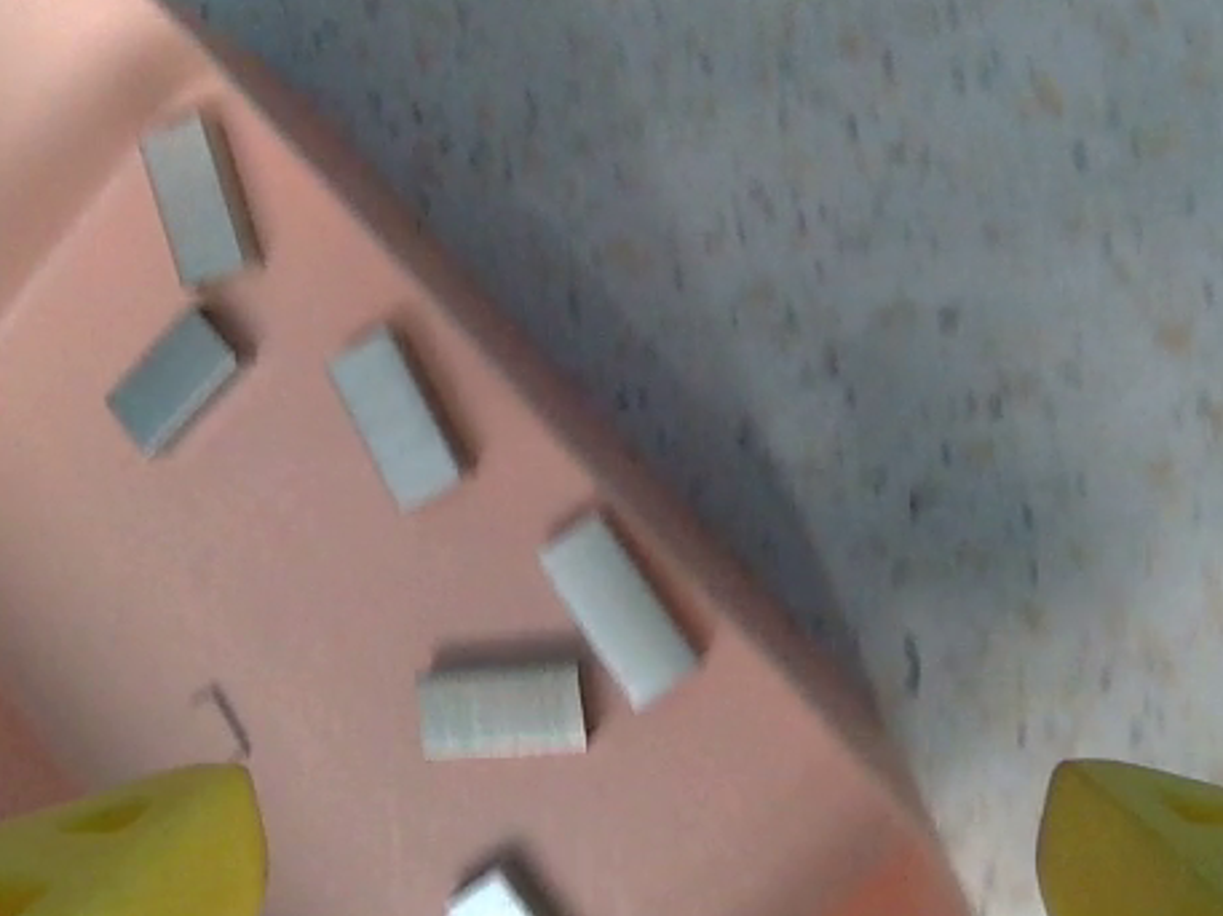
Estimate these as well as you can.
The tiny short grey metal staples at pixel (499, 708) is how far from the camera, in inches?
6.3
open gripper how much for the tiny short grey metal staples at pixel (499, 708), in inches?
0.6
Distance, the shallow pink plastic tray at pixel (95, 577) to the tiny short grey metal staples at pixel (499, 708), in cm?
7.9
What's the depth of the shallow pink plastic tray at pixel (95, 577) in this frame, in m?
0.183
